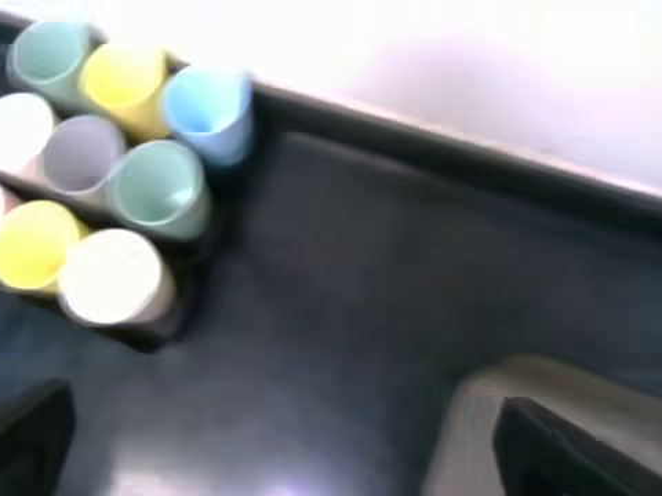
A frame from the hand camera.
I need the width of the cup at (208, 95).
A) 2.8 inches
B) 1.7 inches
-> A) 2.8 inches
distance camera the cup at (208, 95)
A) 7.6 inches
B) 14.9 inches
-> B) 14.9 inches
